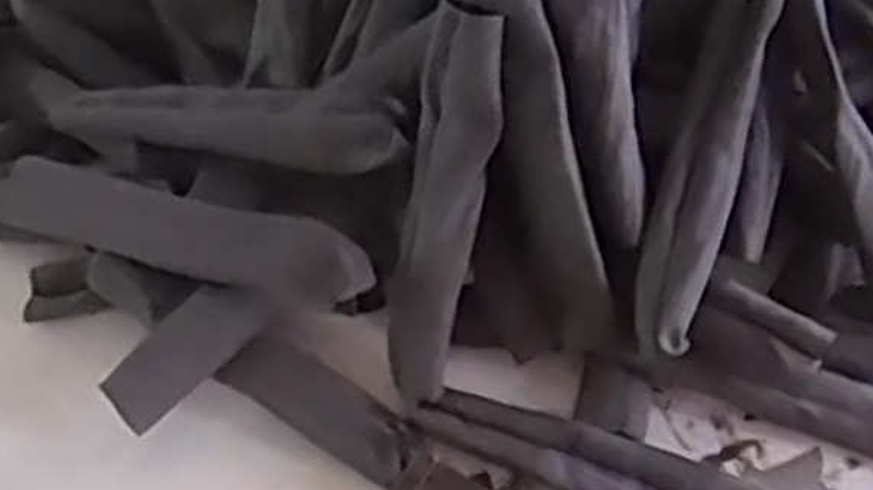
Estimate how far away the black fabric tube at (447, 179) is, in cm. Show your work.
Endpoints: (475, 12), (417, 403)
True span ≈ 18.3 cm
Apparent span = √((475 − 417)² + (403 − 12)²) = 395 px
Focal length ≈ 1160 px
Depth = focal length × true span ÷ apparent span = 1160 × 18.3 ÷ 395 = 53.7 cm
